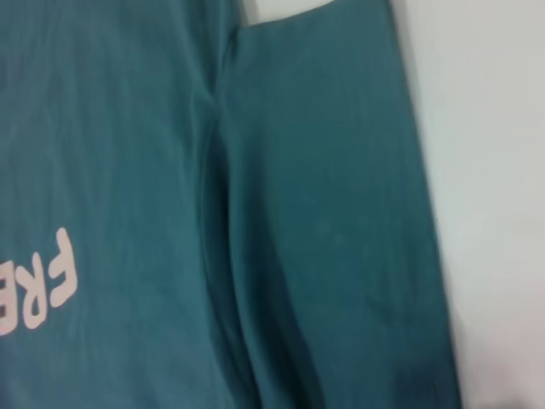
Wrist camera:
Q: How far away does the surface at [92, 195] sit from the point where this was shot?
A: 32.8 cm
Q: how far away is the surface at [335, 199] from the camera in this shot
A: 22.3 cm
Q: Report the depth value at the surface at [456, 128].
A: 19.6 cm
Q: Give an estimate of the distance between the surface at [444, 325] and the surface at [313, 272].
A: 5.9 cm
